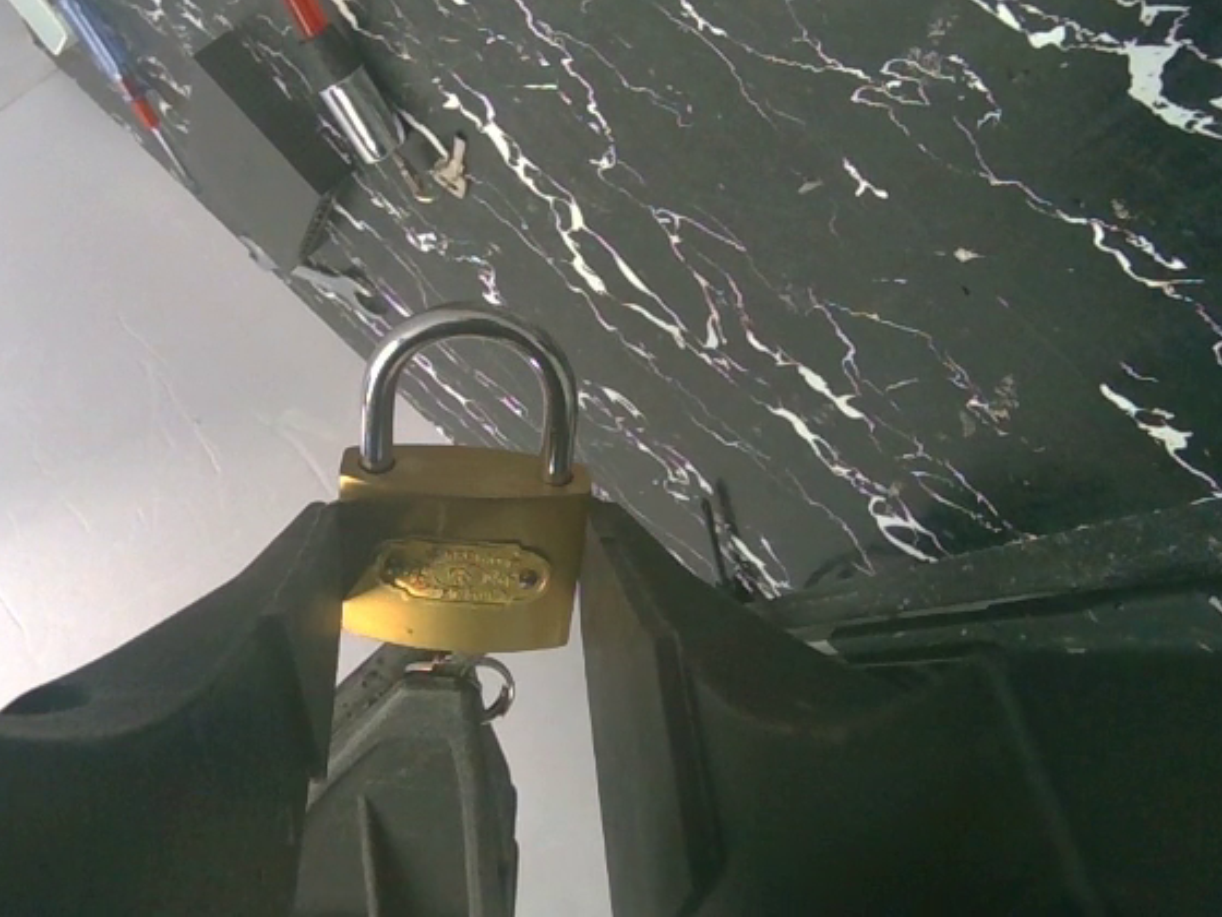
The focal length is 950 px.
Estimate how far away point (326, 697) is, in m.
0.111
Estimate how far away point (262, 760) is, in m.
0.080
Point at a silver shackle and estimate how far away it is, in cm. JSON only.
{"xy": [450, 322], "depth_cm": 12.7}
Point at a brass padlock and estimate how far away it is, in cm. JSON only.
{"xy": [470, 514], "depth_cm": 13.7}
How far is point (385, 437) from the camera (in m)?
0.138
